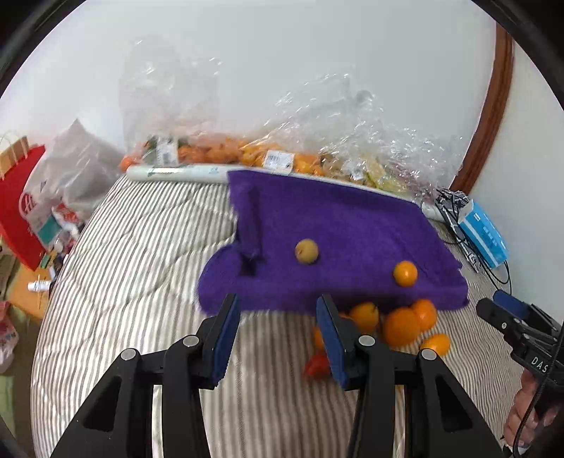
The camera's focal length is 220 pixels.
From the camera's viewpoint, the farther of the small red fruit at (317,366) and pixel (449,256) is pixel (449,256).
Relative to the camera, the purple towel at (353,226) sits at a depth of 32.4 centimeters.
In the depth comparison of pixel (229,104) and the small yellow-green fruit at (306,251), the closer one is the small yellow-green fruit at (306,251).
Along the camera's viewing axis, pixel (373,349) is 6.9 centimeters out.
